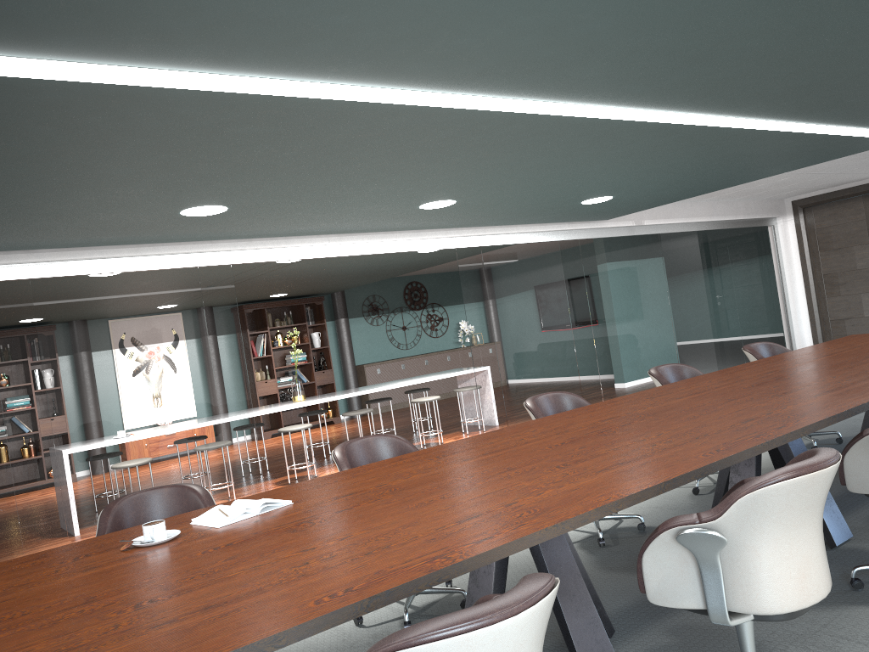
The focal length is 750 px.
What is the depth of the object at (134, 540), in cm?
224.8
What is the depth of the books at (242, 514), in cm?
248.7
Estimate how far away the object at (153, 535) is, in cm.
227.4
